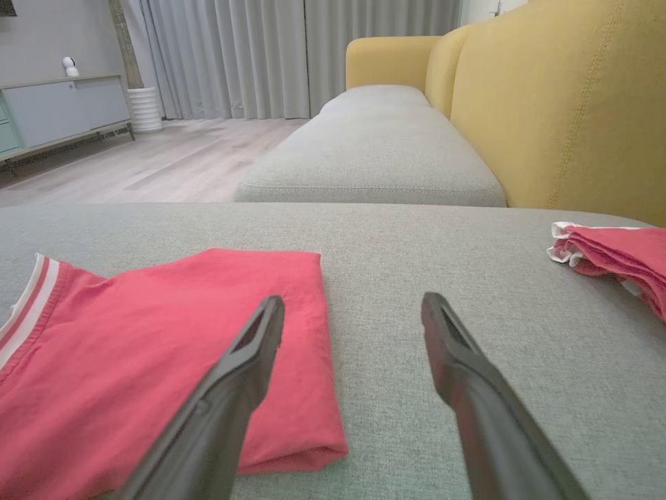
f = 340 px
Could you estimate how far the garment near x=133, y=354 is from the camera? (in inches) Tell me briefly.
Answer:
Looking through the camera, the garment near x=133, y=354 is about 7.3 in away.
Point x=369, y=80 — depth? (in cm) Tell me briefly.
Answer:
From where the picture was taken, point x=369, y=80 is about 271.6 cm away.
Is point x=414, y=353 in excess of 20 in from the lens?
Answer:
No.
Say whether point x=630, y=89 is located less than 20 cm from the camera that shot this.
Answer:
No.
